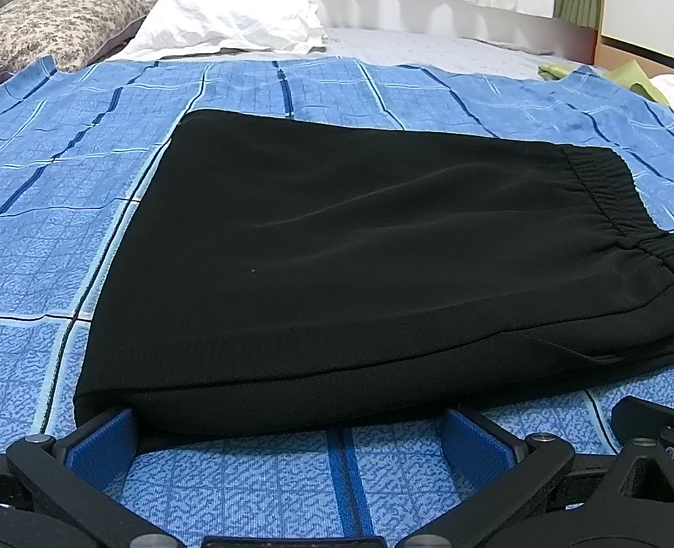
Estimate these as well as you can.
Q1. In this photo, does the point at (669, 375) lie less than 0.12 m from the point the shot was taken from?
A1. no

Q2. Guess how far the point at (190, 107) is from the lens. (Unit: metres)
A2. 0.451 m

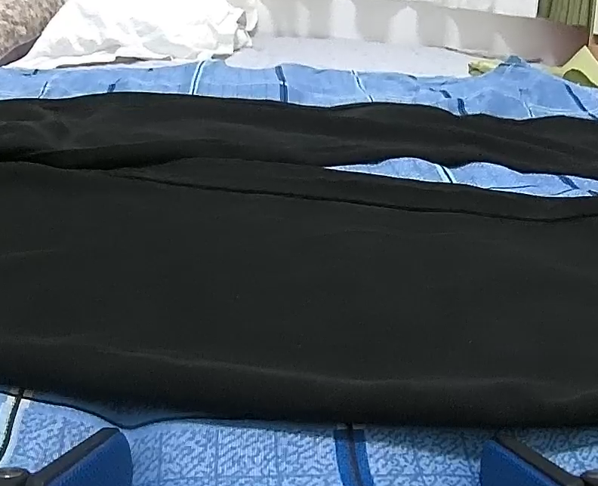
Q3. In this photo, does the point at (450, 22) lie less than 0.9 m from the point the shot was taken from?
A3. no

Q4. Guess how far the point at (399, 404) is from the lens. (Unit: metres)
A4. 0.160 m

